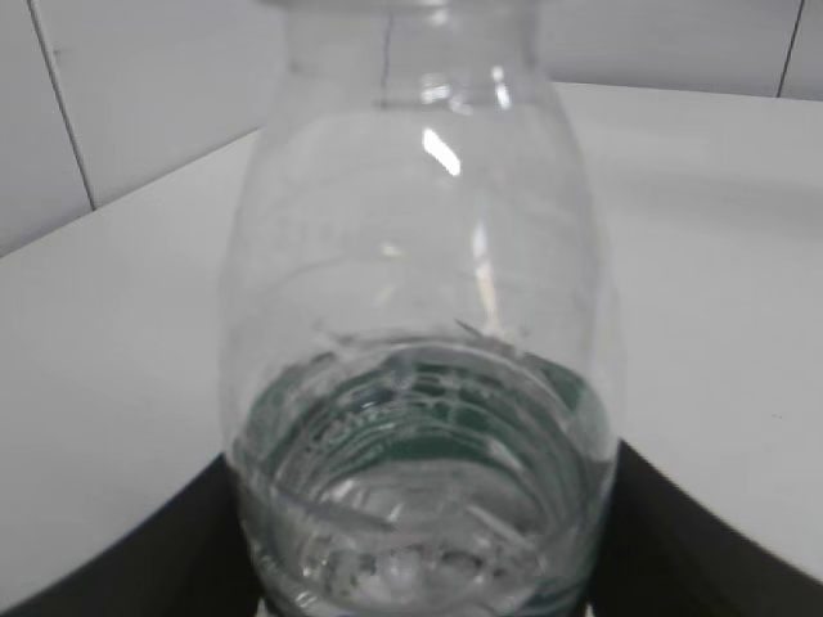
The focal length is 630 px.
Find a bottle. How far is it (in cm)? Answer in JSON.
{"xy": [350, 311], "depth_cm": 28.7}
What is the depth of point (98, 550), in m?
0.193
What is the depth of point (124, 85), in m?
0.407
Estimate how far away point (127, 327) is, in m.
0.291
